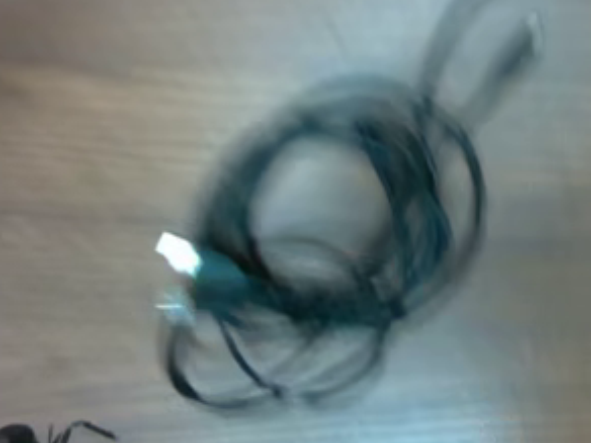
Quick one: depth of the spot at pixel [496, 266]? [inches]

Approximately 13.6 in.

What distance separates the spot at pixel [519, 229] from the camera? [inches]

Approximately 13.4 in.

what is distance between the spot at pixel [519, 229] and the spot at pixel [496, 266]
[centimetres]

Approximately 2.3 cm.

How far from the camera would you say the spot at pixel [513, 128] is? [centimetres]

Approximately 33.2 cm.

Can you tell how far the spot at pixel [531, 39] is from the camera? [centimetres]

Approximately 32.3 cm.

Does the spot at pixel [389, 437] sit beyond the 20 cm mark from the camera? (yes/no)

Yes.

